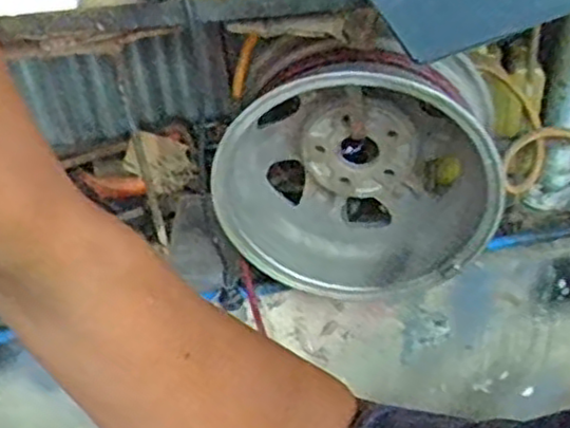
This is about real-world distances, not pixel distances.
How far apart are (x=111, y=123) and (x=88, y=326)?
1109mm

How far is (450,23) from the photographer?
0.82m

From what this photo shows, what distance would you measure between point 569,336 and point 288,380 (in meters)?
1.19

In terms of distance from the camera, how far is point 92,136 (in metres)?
1.35

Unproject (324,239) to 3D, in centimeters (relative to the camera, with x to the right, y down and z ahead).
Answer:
(6.2, 4.0, 117.4)

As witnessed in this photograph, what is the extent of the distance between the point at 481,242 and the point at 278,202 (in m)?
0.33

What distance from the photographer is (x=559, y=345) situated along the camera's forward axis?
144.2cm

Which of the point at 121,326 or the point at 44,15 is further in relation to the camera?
the point at 44,15

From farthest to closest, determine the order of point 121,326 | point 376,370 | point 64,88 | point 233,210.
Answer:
point 376,370, point 64,88, point 233,210, point 121,326

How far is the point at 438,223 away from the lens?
117.8cm

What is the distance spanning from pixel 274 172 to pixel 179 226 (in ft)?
0.63

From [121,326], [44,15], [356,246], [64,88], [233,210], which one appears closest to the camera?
[121,326]

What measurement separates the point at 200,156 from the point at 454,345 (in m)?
0.58

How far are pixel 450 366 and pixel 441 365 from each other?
0.02 metres

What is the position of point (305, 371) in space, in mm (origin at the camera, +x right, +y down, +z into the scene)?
(11, 82, 390)

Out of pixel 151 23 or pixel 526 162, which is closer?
pixel 151 23

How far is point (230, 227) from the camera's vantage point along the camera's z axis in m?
1.06

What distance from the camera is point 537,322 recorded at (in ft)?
4.55

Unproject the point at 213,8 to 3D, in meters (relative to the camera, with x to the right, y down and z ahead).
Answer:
(-0.069, -0.200, 0.729)

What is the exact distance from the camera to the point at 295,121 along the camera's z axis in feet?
3.56

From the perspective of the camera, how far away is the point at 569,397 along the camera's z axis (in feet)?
5.13

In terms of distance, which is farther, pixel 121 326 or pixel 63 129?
pixel 63 129

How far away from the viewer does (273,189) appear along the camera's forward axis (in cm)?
119.4
